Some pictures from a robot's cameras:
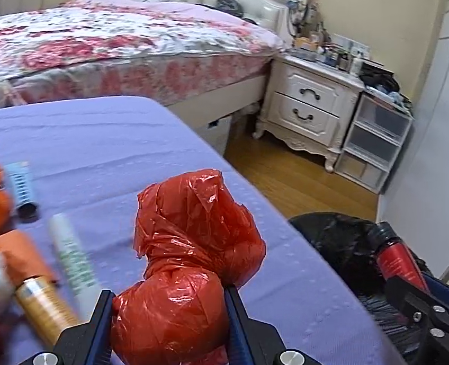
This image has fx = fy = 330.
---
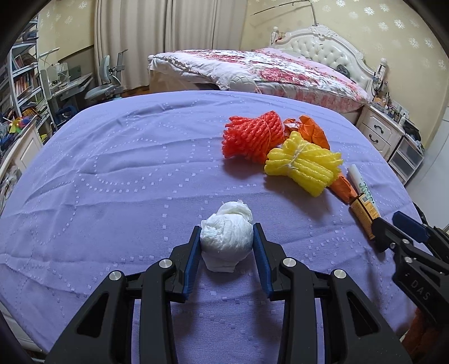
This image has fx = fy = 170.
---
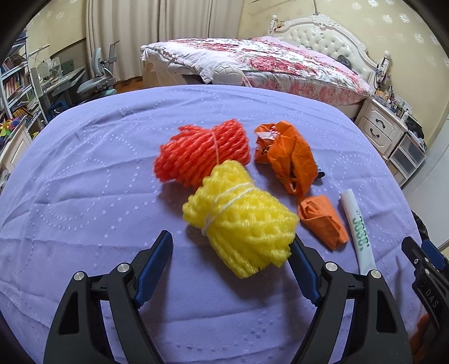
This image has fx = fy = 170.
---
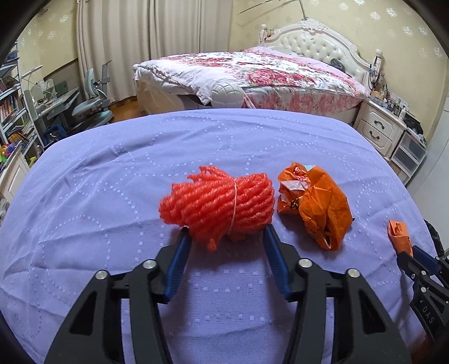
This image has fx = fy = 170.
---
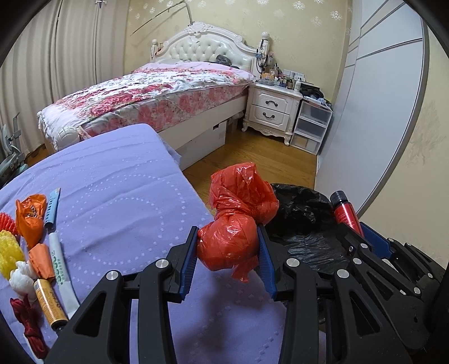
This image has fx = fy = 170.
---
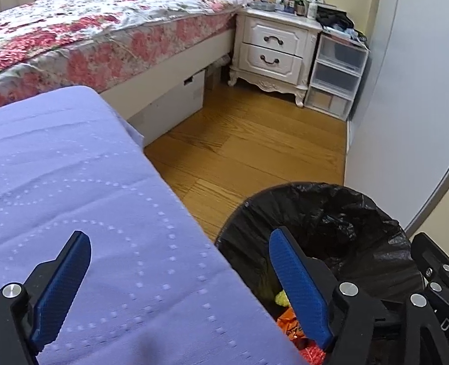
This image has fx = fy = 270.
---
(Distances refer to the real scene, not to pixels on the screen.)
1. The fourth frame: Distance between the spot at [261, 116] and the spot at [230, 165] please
Roughly 0.147 m.
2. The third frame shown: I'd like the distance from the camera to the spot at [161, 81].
Roughly 1.112 m.
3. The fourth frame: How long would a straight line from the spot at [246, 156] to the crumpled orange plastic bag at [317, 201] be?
It's about 0.109 m.
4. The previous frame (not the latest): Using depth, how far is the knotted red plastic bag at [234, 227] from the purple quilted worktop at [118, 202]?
~0.156 m
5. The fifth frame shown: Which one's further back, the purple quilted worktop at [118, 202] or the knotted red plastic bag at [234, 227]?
The purple quilted worktop is more distant.
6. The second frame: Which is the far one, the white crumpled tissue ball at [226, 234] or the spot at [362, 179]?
Looks like the spot at [362, 179].
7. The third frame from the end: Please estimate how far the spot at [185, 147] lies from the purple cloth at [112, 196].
I get 0.109 m.
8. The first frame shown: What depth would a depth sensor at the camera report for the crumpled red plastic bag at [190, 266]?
Approximately 0.107 m.
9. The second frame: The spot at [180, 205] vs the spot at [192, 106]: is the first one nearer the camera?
yes
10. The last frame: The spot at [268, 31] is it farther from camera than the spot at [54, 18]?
yes
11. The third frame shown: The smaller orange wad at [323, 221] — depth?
Close to 0.123 m.
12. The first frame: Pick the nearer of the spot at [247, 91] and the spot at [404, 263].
Pretty sure it's the spot at [404, 263].
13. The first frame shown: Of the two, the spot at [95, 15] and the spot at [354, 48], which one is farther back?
My answer is the spot at [354, 48].
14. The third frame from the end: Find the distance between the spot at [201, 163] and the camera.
I'd say 0.189 m.
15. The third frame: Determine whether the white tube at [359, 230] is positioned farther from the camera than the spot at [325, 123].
no
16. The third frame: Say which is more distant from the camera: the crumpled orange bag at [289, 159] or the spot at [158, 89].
The spot at [158, 89] lies farther out.
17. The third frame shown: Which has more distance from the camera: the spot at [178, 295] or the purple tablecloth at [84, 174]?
Probably the purple tablecloth at [84, 174].
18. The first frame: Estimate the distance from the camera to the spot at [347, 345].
I'd say 0.186 m.
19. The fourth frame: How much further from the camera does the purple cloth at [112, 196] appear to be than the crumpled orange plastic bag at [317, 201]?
I'd say 0.042 m.
